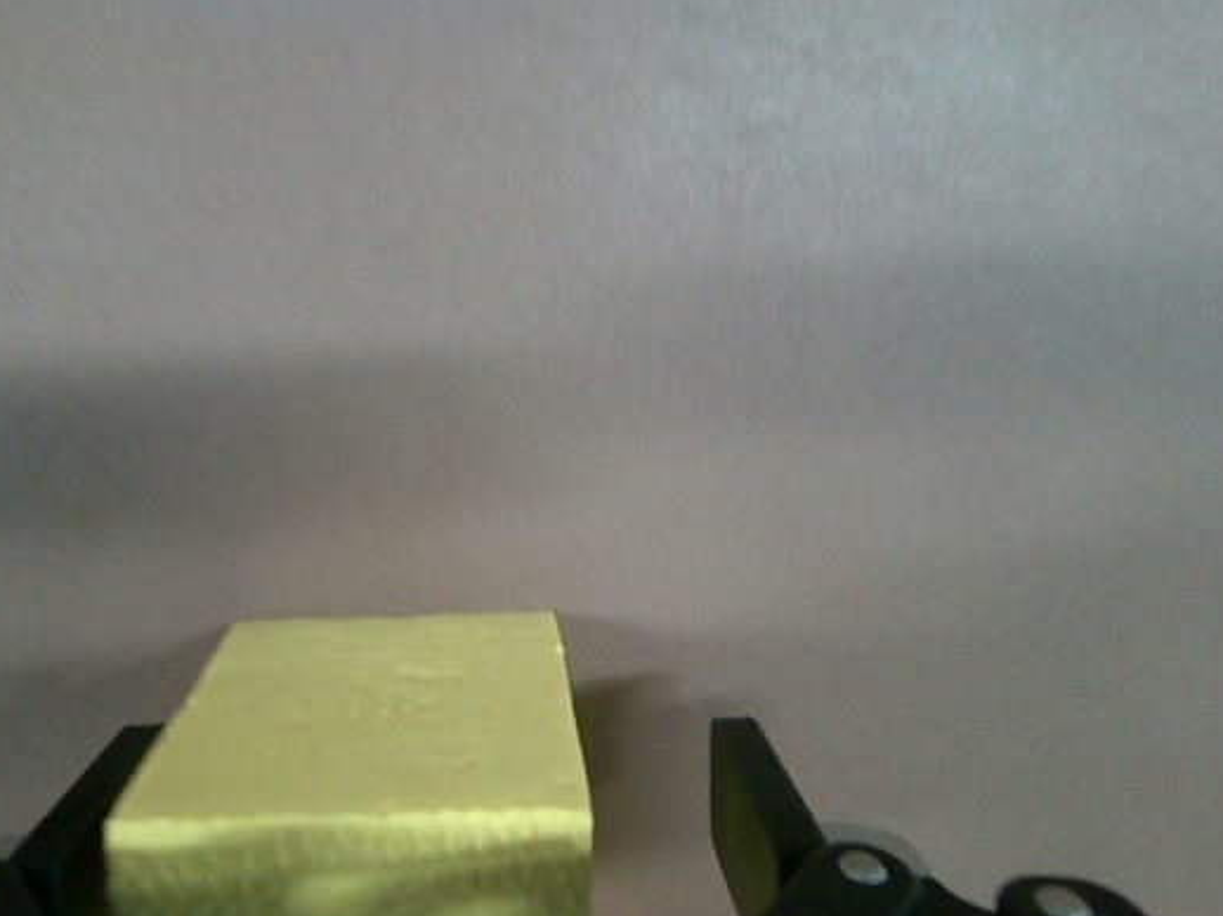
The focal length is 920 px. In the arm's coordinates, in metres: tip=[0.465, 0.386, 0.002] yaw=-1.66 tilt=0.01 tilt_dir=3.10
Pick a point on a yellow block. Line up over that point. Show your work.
Yellow block: at (362, 792)
Spot straight below the gripper: (446, 732)
Offset right in the image: about -0.007 m
Offset up in the image: about 0.019 m (as if seen from straight overhead; perspective puts the point's pixel below the landing spot)
Image right, in the arm's axes = (cos(yaw), sin(yaw)) = (cos(-1.66), sin(-1.66)) = (-0.089, -0.996)
Image up, in the arm's axes = (-sin(yaw), cos(yaw)) = (0.996, -0.089)
Move = offset right * image right + offset up * image up = -0.007 * (-0.089, -0.996) + 0.019 * (0.996, -0.089) = (0.020, 0.005) m
Target = tip + move = (0.465, 0.386) + (0.020, 0.005) = (0.485, 0.391) m
Length of the move = sqrt(0.020^2 + 0.005^2) = 0.021 m
Lined up before moving (within 0.02 m)? 0.021 >= 0.02, so no
